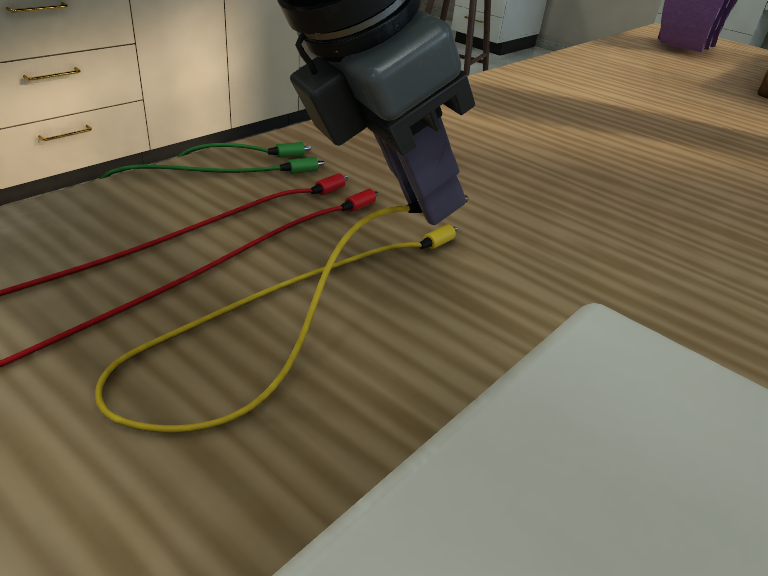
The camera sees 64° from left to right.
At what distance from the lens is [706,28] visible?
3.778 ft

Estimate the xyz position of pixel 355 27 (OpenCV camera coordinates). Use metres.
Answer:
(-0.013, -0.121, 0.285)

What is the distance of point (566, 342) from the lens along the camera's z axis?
0.826 feet

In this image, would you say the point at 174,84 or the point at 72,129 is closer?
the point at 72,129

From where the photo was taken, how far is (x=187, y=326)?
41.2 cm

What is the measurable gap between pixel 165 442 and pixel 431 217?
20.7cm

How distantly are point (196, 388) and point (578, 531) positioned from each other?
0.845 feet

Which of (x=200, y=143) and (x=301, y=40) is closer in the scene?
(x=301, y=40)

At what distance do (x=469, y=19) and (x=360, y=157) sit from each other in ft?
8.31

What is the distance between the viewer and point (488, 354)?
1.389ft

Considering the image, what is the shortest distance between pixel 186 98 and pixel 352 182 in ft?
6.54

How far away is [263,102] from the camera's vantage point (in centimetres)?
264.8

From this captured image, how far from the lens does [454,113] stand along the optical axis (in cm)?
80.4

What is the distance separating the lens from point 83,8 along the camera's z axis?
6.366 feet

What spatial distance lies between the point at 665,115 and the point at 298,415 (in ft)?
2.50

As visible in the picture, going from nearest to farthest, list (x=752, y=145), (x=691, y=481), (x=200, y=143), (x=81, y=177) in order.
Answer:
(x=691, y=481), (x=752, y=145), (x=81, y=177), (x=200, y=143)

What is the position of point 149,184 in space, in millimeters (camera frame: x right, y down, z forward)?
(-220, -97, 572)

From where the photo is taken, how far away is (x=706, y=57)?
3.903 feet

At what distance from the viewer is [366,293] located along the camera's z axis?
0.47 metres

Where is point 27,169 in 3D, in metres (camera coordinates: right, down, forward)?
(-1.190, -0.396, 2.040)

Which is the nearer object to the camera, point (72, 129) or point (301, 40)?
point (301, 40)

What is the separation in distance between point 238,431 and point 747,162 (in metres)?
0.72

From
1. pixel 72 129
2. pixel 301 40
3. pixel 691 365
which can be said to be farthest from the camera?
pixel 72 129
